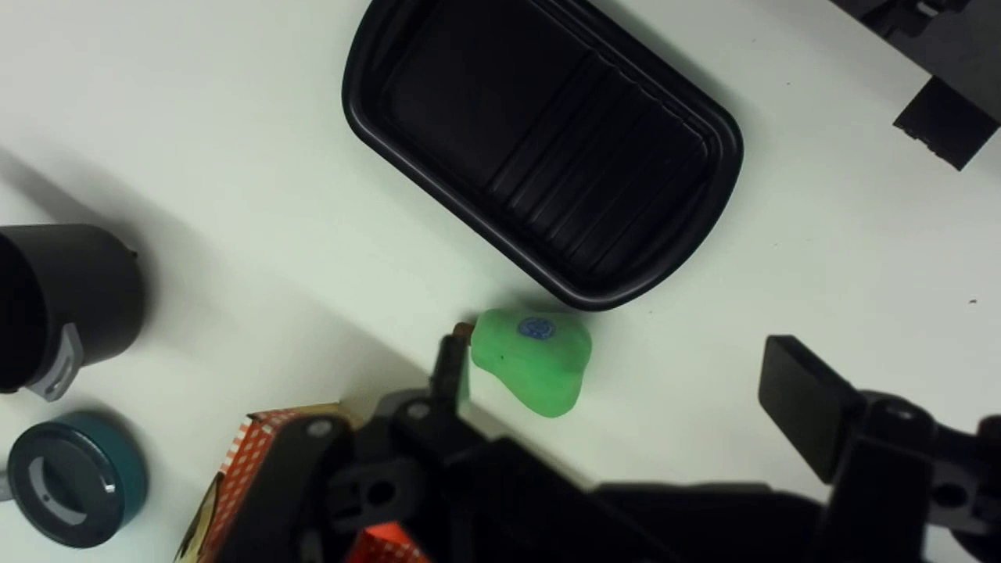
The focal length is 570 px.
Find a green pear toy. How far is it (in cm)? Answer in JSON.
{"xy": [536, 359], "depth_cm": 36.2}
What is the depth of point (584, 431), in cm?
42.8
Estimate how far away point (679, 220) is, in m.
0.37
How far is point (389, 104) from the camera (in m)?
0.41
